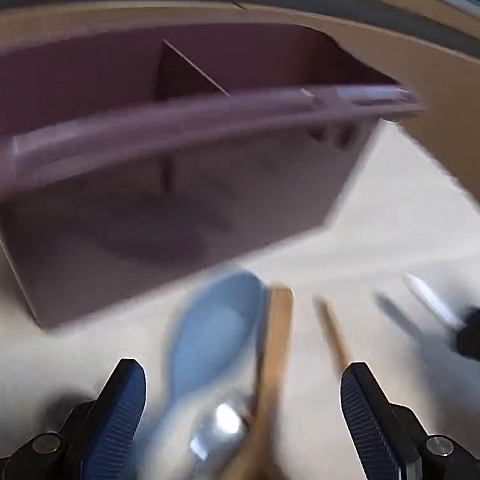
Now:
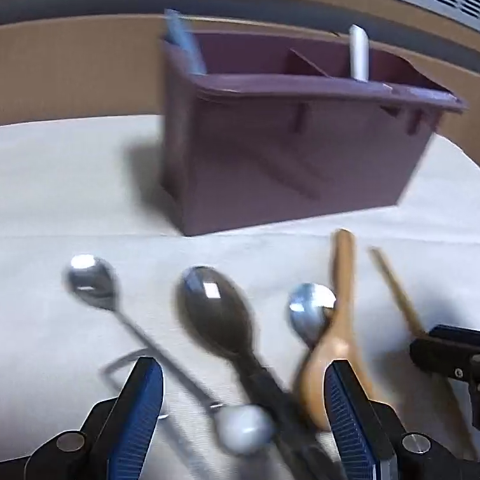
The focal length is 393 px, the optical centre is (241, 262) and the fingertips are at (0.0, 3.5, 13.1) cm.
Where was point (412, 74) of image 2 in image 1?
[340, 63]
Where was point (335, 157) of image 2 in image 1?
[233, 194]
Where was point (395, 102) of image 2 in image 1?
[317, 123]
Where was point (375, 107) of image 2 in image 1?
[288, 132]
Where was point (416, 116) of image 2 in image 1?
[347, 131]
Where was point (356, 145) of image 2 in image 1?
[263, 176]
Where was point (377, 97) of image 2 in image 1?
[289, 124]
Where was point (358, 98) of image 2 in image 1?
[258, 132]
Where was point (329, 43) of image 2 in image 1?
[222, 27]
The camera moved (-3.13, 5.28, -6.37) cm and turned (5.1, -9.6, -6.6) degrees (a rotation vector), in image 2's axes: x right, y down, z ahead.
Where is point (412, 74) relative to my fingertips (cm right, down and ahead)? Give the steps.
Same point in image 1: (340, 63)
Lens distortion: too large to triangulate
Estimated depth ~ 24.4 cm
Right of the camera ~ 12.5 cm
Down from the camera ~ -13.7 cm
From the fingertips = (right, down, depth) - fingertips = (12.5, -13.7, 24.4) - (0.0, 3.5, 13.1) = (12.5, -17.2, 11.3) cm
Would the fingertips close on that exact spot? no
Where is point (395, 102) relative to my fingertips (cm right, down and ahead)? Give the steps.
Same point in image 1: (317, 123)
Lens distortion: too large to triangulate
Estimated depth ~ 19.2 cm
Right of the camera ~ 8.5 cm
Down from the camera ~ -8.9 cm
From the fingertips = (right, down, depth) - fingertips = (8.5, -8.9, 19.2) - (0.0, 3.5, 13.1) = (8.5, -12.4, 6.1) cm
Would the fingertips close on that exact spot? no
